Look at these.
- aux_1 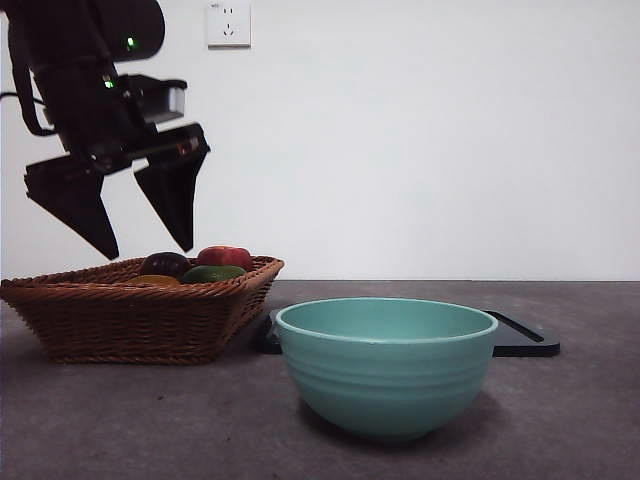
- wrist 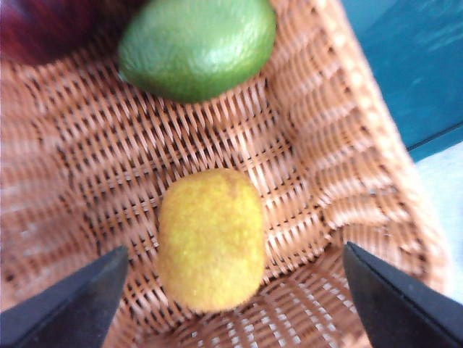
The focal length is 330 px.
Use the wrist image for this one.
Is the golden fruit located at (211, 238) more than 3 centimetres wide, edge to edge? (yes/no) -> yes
